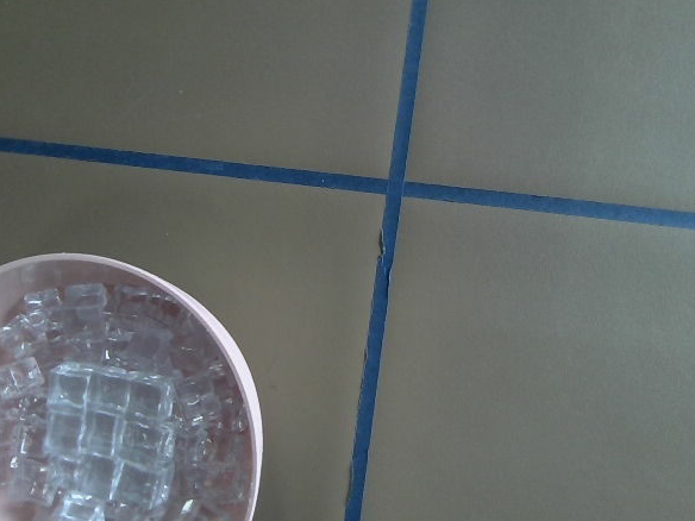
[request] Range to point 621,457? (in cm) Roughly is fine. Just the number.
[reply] 34
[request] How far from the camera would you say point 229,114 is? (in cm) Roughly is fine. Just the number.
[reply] 37
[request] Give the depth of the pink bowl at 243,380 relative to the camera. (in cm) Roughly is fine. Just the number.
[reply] 27
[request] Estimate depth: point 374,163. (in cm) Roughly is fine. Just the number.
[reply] 36
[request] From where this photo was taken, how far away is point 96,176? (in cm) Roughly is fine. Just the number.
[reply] 38
